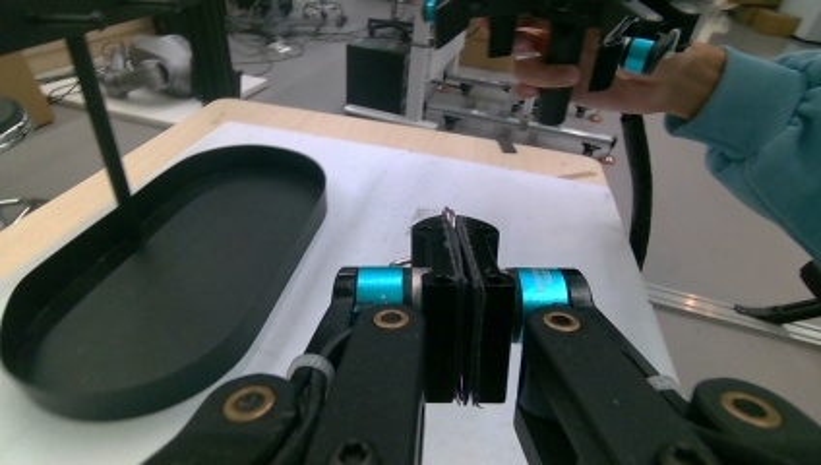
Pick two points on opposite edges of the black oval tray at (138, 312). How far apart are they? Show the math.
Physical size ≈ 27.3 cm
Opposite edges: (29, 394), (325, 177)
Size in the image = √((325 − 29)² + (394 − 177)²) = 367 px
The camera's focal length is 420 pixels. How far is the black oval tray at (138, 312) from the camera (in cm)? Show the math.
Distance = focal length × physical size / size in the image = 420 × 27.3 / 367 = 31.2 cm
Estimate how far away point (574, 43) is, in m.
0.29
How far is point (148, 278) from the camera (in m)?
0.33
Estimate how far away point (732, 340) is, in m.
1.19
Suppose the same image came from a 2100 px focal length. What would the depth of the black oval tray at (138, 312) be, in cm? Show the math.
Distance = focal length × physical size / size in the image = 2100 × 27.3 / 367 = 156.2 cm
